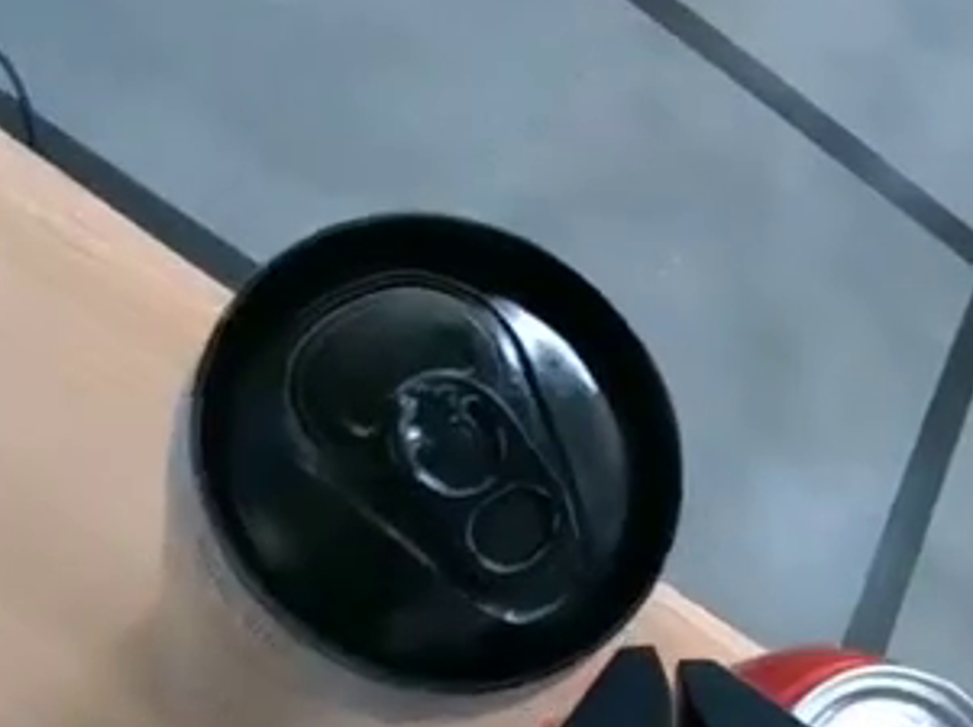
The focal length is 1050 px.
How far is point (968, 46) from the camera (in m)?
2.051
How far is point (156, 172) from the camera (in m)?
1.307
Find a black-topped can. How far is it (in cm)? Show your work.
Location: (428, 470)
Opposite edges: (421, 218), (421, 725)
Size in pixels = 725 - 218 = 507 px
Physical size ≈ 5.7 cm
Distance from the camera = focal length * physical size / size in pixels = 1050 * 5.7 / 507 = 11.8 cm
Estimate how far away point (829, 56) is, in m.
1.871
